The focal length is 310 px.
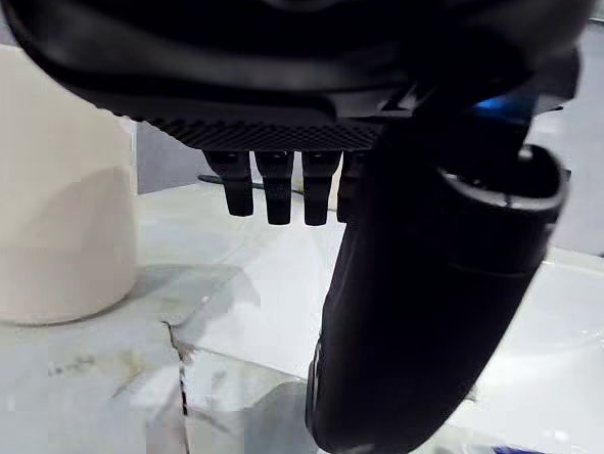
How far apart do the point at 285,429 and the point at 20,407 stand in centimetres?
9.4

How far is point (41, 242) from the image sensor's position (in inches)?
5.69

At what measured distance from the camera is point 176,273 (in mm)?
229

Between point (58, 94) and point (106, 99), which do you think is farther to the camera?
point (58, 94)

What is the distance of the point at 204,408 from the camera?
11.8cm

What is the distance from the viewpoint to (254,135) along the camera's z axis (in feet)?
0.243

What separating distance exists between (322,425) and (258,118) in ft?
0.258

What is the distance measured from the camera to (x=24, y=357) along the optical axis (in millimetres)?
132

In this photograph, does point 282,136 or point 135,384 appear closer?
point 282,136

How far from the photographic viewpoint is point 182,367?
138 millimetres

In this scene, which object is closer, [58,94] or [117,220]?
[58,94]

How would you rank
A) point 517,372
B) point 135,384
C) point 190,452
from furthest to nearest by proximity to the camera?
point 517,372, point 135,384, point 190,452

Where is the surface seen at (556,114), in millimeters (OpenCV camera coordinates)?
(358, -159, 420)

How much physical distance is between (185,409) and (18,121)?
0.130 m

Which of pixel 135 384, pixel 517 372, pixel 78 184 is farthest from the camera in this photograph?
pixel 517 372

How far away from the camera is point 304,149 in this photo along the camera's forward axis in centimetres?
8.4

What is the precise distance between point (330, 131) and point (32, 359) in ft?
0.503

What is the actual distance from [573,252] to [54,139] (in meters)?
0.614

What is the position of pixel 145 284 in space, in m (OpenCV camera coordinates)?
(-0.100, 0.038, 0.206)

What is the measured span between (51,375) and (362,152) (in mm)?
146

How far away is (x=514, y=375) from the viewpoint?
1.138 ft

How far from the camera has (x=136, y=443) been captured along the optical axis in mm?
102

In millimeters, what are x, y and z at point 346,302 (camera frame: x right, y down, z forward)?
(9, 16, 63)
